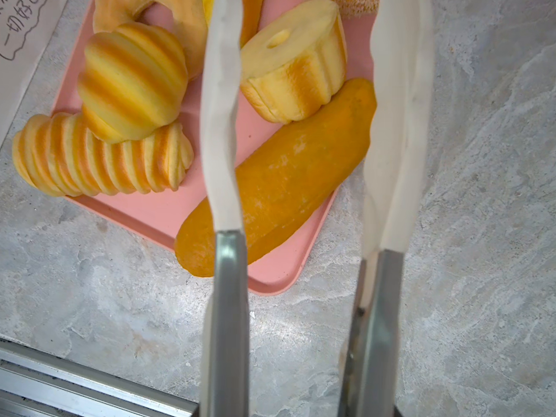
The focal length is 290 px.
Tell me the distance from the camera to the pink tray.
(A) 14.4 centimeters
(B) 28.4 centimeters
(C) 56.2 centimeters
(D) 7.3 centimeters
-> (B) 28.4 centimeters
Not the length, the width: how wide is the fluted muffin-shaped bun at 295,52?
(A) 8.0 centimeters
(B) 4.1 centimeters
(C) 15.6 centimeters
-> (A) 8.0 centimeters
What is the direct line distance between the fluted muffin-shaped bun at 295,52 and the pink tray at 151,214?
(A) 35.4 centimeters
(B) 19.3 centimeters
-> (B) 19.3 centimeters
Please report the distance between the lens and the fluted muffin-shaped bun at 295,52.
(A) 19.2 centimeters
(B) 40.2 centimeters
(C) 27.8 centimeters
-> (A) 19.2 centimeters
